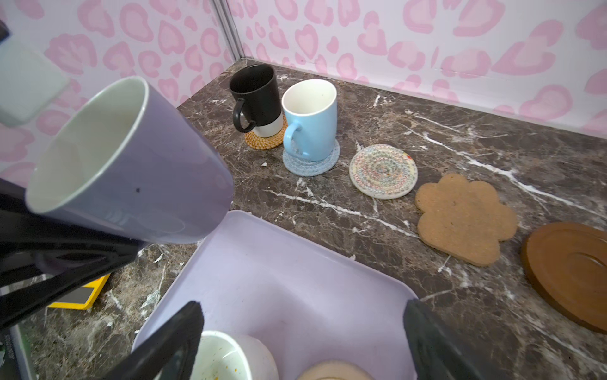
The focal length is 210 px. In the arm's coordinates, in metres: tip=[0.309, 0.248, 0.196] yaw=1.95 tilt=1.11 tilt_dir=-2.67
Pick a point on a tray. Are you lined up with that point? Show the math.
Tray: at (275, 288)
Spot straight below the gripper: (330, 339)
Offset right in the picture ≈ -0.069 m
Offset up in the picture ≈ 0.054 m
Picture right, in the arm's axes = (cos(yaw), sin(yaw)) = (cos(1.95), sin(1.95)) = (-0.370, 0.929)
Picture up, in the arm's axes = (-sin(yaw), cos(yaw)) = (-0.929, -0.370)
Move = offset right × picture right + offset up × picture up = -0.069 × (-0.370, 0.929) + 0.054 × (-0.929, -0.370) = (-0.025, -0.084) m
Goal = tip + move = (0.309, 0.248) + (-0.025, -0.084) = (0.284, 0.164) m
Distance to move = √((-0.025)² + (-0.084)²) = 0.088 m
Lined up (within 0.02 m)? 0.088 ≥ 0.02, so no
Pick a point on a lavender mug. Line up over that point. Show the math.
Lavender mug: at (131, 176)
Spot straight below the gripper: (330, 339)
Offset right in the picture ≈ -0.082 m
Offset up in the picture ≈ 0.056 m
Picture right, in the arm's axes = (cos(yaw), sin(yaw)) = (cos(1.95), sin(1.95)) = (-0.370, 0.929)
Picture up, in the arm's axes = (-sin(yaw), cos(yaw)) = (-0.929, -0.370)
Move = offset right × picture right + offset up × picture up = -0.082 × (-0.370, 0.929) + 0.056 × (-0.929, -0.370) = (-0.022, -0.097) m
Goal = tip + move = (0.309, 0.248) + (-0.022, -0.097) = (0.287, 0.151) m
Distance to move = √((-0.022)² + (-0.097)²) = 0.099 m
Lined up before moving (within 0.02 m)? 0.099 ≥ 0.02, so no
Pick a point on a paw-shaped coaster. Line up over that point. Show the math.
Paw-shaped coaster: at (464, 223)
Spot straight below the gripper: (330, 339)
Offset right in the picture ≈ 0.187 m
Offset up in the picture ≈ 0.115 m
Picture right, in the arm's axes = (cos(yaw), sin(yaw)) = (cos(1.95), sin(1.95)) = (-0.370, 0.929)
Picture up, in the arm's axes = (-sin(yaw), cos(yaw)) = (-0.929, -0.370)
Move = offset right × picture right + offset up × picture up = 0.187 × (-0.370, 0.929) + 0.115 × (-0.929, -0.370) = (-0.176, 0.131) m
Goal = tip + move = (0.309, 0.248) + (-0.176, 0.131) = (0.133, 0.379) m
Distance to move = √((-0.176)² + 0.131²) = 0.219 m
Lined up before moving (within 0.02 m)? 0.219 ≥ 0.02, so no
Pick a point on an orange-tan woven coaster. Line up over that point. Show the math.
Orange-tan woven coaster: at (258, 143)
Spot straight below the gripper: (330, 339)
Offset right in the picture ≈ -0.122 m
Offset up in the picture ≈ 0.321 m
Picture right, in the arm's axes = (cos(yaw), sin(yaw)) = (cos(1.95), sin(1.95)) = (-0.370, 0.929)
Picture up, in the arm's axes = (-sin(yaw), cos(yaw)) = (-0.929, -0.370)
Move = offset right × picture right + offset up × picture up = -0.122 × (-0.370, 0.929) + 0.321 × (-0.929, -0.370) = (-0.253, -0.232) m
Goal = tip + move = (0.309, 0.248) + (-0.253, -0.232) = (0.056, 0.016) m
Distance to move = √((-0.253)² + (-0.232)²) = 0.343 m
Lined up before moving (within 0.02 m)? 0.343 ≥ 0.02, so no
